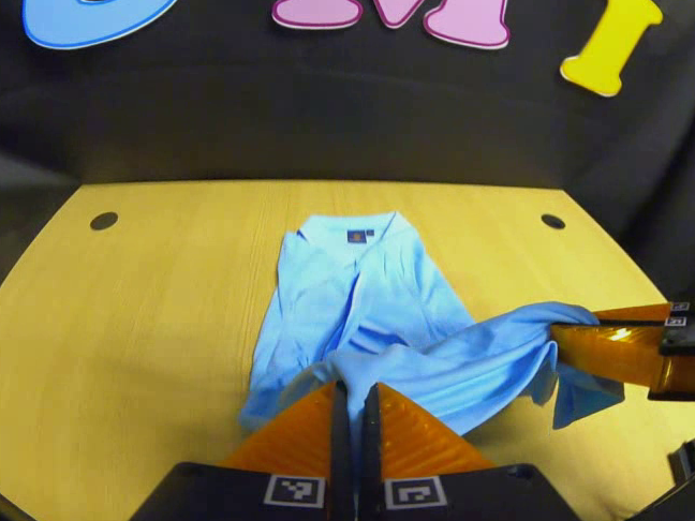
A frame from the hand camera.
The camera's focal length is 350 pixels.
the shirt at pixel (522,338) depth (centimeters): 17.3
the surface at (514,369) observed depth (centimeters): 16.0
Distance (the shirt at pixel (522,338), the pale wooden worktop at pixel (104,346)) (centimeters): 40.4
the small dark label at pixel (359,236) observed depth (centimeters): 53.1
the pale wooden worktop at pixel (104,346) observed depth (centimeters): 31.2
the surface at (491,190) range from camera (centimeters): 67.2
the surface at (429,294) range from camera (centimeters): 42.2
